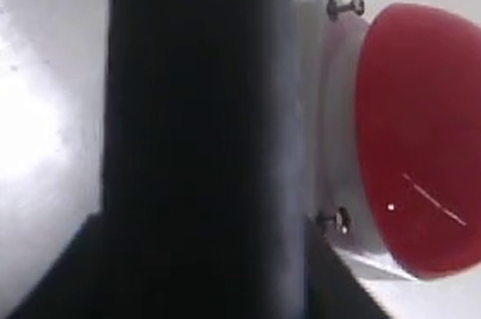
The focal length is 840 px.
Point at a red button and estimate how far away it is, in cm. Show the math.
Position in the image: (447, 107)
Opposite edges: (442, 11), (461, 267)
Size in pixels = √((461 − 442)² + (267 − 11)²) = 257 px
Physical size ≈ 8.1 cm
Depth = focal length × physical size ÷ size in pixels = 840 × 8.1 ÷ 257 = 26.5 cm
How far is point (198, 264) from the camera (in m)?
0.074
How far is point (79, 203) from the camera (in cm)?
19.4
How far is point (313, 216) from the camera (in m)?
0.253
